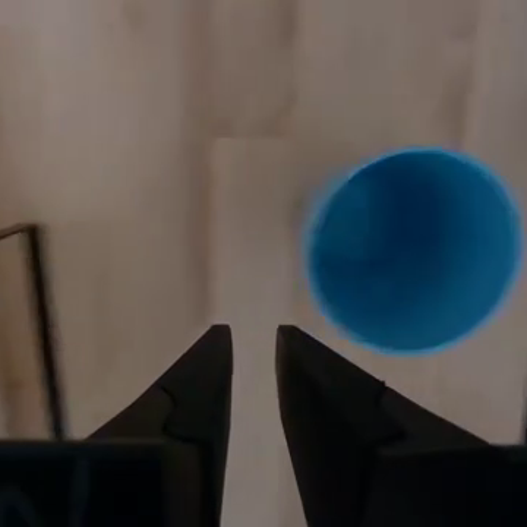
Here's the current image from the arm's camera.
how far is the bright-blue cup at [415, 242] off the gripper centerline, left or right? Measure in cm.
9.9 centimeters right
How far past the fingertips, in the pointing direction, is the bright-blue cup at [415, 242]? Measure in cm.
Approx. 14.7 centimeters
